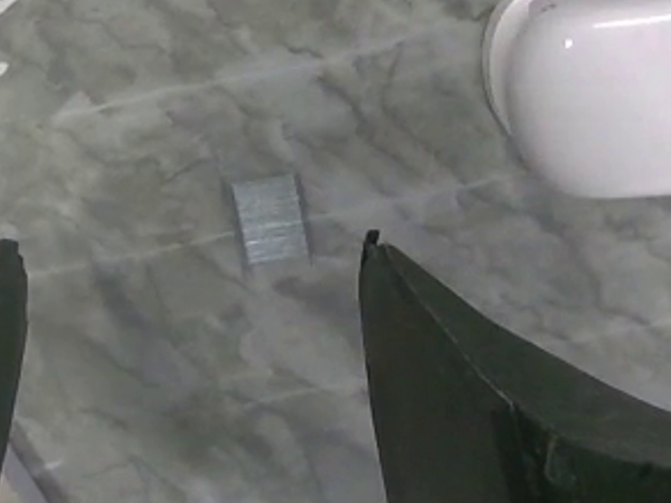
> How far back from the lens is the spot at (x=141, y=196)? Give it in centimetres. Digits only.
16.5
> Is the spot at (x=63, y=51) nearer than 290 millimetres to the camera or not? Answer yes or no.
yes
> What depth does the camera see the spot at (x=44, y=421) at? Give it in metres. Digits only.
0.182
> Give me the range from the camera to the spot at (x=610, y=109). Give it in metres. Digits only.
0.123
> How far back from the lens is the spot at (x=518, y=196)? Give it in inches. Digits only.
6.6
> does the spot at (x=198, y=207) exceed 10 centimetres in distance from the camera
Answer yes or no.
yes
